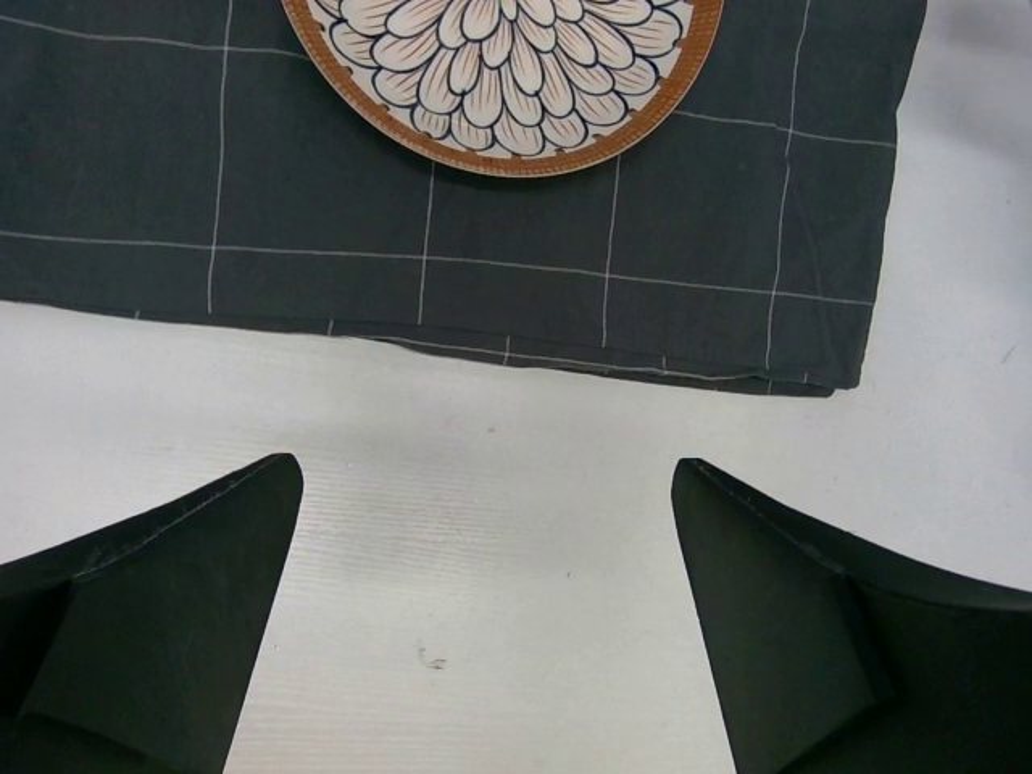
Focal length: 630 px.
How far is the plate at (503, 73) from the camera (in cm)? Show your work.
Physical size ~ 16.2 cm
Opposite edges: (334, 87), (689, 87)
Size in the image = 689 - 334 = 355 px
Depth = focal length * physical size / size in the image = 630 * 16.2 / 355 = 28.7 cm
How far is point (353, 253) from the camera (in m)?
0.297
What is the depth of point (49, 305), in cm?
28.0
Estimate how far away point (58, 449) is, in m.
0.290
